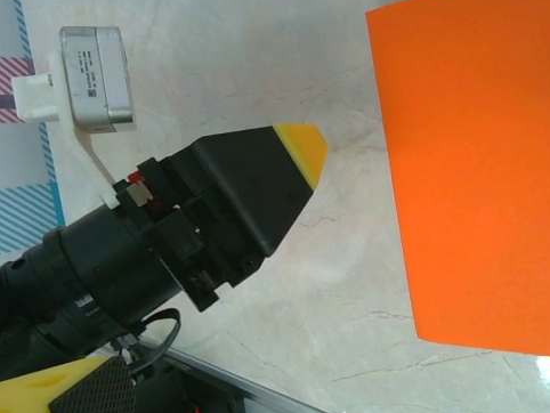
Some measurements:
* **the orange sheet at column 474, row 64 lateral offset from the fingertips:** 7 centimetres right
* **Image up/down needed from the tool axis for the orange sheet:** up
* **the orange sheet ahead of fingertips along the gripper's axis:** 17 centimetres
